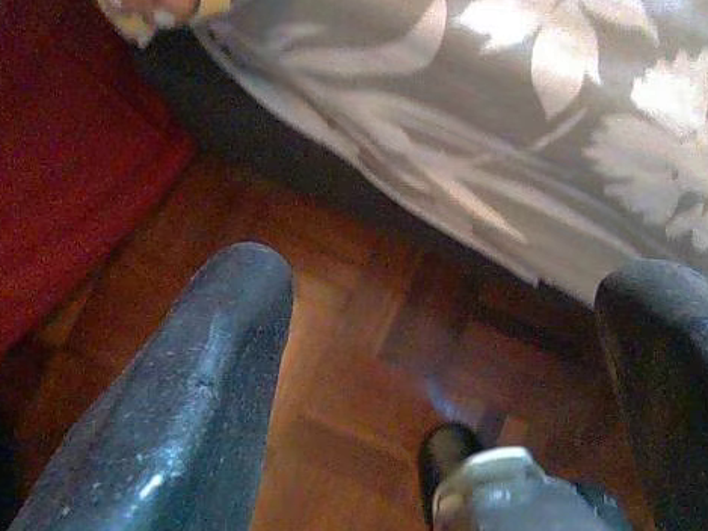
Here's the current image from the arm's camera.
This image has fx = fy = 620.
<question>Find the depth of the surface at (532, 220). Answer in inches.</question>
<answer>14.7 in</answer>
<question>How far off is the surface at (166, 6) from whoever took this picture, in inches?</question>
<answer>11.1 in</answer>
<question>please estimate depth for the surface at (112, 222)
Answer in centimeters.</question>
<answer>62.0 cm</answer>
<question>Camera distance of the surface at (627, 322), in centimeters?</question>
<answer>9.1 cm</answer>
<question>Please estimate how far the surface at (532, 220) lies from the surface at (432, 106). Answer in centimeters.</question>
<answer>10.3 cm</answer>
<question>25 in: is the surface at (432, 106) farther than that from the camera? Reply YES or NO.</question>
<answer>NO</answer>
